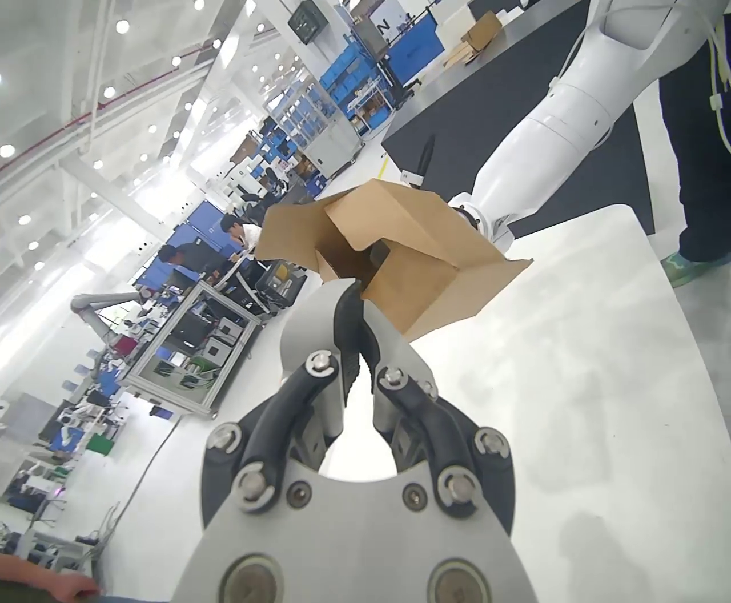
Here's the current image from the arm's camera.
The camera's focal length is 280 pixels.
Give the 3D distance separating pixel [294, 200] and pixel [280, 51]. (in feet) Answer: 14.1
Give the 3D distance separating pixel [272, 33] and pixel [244, 15]. (in feet) Answer: 2.2
Give the 3D distance separating pixel [383, 153] and pixel [277, 188]. (in feet) Answer: 6.0
is pixel [272, 33] behind pixel [294, 200] depth-wise
Reply YES or NO. Answer: YES
For this image, is the camera closer to pixel [277, 188] or not, when compared with pixel [280, 51]? Reply YES or NO. Answer: YES
